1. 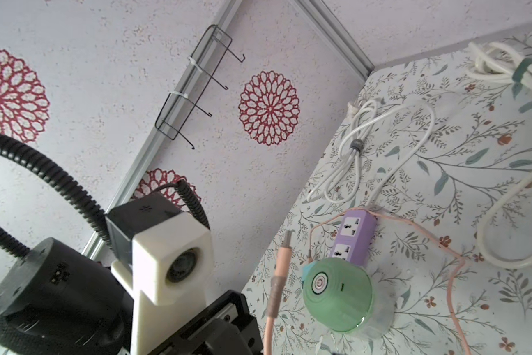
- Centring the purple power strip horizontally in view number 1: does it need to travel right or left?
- left
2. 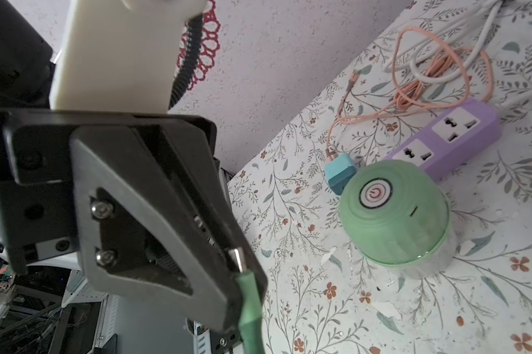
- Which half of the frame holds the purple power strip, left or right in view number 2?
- right
